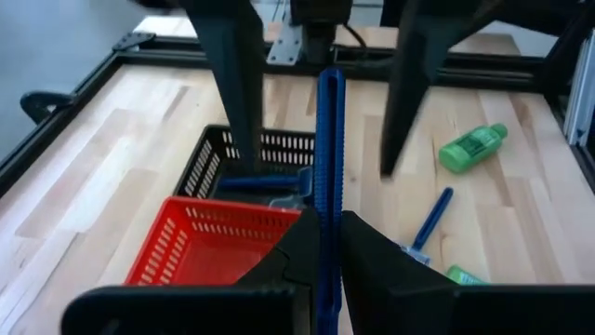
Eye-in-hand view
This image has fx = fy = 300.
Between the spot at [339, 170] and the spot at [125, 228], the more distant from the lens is the spot at [125, 228].
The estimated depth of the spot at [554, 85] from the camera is 17.4 in.
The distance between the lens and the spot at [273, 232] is 12.4 in.
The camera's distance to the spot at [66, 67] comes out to 22.8 in.
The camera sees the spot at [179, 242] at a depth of 12.5 in.
